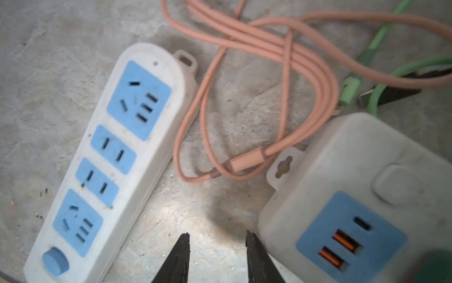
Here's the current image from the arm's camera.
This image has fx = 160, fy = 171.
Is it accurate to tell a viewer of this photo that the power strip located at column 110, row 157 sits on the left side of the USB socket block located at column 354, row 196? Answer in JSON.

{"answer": "yes"}

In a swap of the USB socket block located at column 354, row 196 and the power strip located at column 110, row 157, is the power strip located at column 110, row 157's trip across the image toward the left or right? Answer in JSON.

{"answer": "right"}

